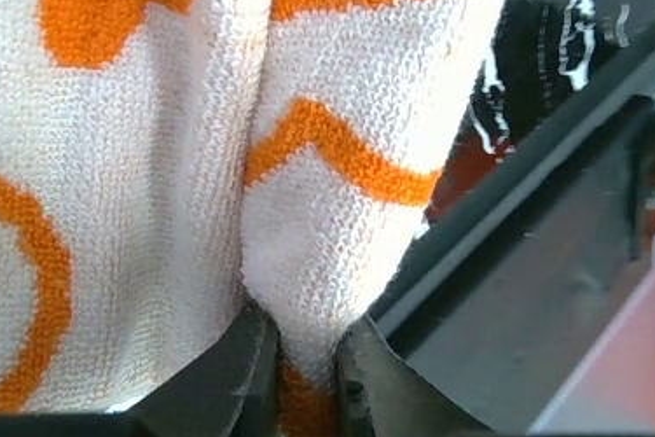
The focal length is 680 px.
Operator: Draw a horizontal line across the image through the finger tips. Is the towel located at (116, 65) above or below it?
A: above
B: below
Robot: A
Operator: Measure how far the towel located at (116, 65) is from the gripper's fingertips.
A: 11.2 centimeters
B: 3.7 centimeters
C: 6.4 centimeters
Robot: C
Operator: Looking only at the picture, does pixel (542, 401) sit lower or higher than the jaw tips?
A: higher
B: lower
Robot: B
